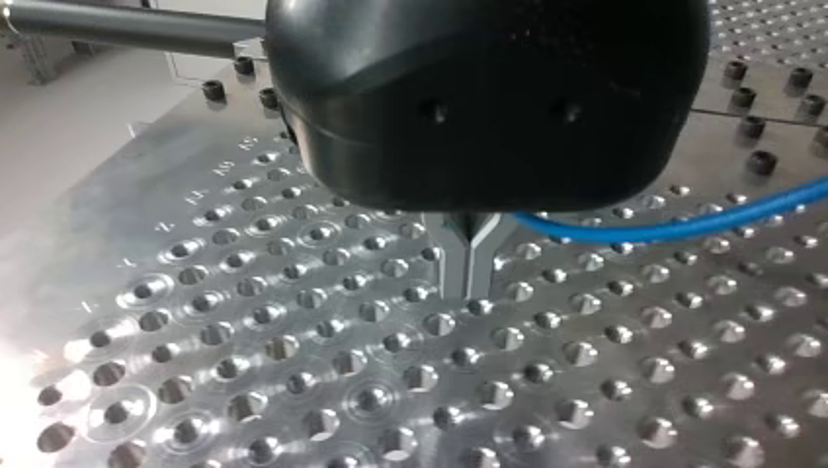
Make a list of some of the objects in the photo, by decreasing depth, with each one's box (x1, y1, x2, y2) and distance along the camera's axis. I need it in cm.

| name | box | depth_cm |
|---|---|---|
| black metal tube | [0, 0, 264, 57] | 43.6 |
| black bolt | [234, 57, 254, 76] | 30.1 |
| black bolt | [724, 60, 748, 80] | 29.6 |
| black bolt | [787, 68, 812, 90] | 29.1 |
| black bolt | [201, 80, 227, 101] | 27.9 |
| black bolt | [732, 88, 756, 107] | 27.4 |
| black bolt | [260, 88, 279, 109] | 27.2 |
| black bolt | [738, 115, 766, 138] | 25.2 |
| black bolt | [748, 150, 777, 176] | 23.0 |

